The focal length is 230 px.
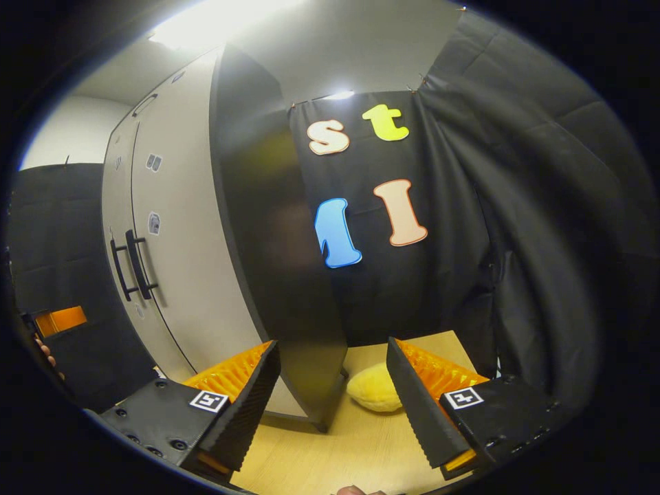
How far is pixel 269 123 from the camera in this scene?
0.394 meters

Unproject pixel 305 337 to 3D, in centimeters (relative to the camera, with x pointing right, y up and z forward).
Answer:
(-4.3, -17.8, 35.0)

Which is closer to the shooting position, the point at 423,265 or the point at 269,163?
the point at 269,163

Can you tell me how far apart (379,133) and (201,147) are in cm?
91.7

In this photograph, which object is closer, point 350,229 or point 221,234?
point 221,234

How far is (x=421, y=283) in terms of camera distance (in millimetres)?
863

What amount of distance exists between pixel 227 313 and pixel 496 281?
0.922 meters

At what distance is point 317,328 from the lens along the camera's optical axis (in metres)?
0.410

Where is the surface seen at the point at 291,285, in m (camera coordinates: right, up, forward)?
(-0.064, -0.072, 0.353)

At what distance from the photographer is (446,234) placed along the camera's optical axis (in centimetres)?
84.9

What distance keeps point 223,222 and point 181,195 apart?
0.308ft

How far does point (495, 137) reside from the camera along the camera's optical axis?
48.9cm

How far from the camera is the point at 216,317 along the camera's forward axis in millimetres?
269

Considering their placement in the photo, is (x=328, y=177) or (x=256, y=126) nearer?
(x=256, y=126)

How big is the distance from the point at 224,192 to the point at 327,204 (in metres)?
0.638

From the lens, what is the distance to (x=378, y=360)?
0.609m

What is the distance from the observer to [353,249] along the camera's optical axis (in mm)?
834

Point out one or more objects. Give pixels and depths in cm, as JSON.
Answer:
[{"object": "cabinet", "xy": [179, 227], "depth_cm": 25.6}]
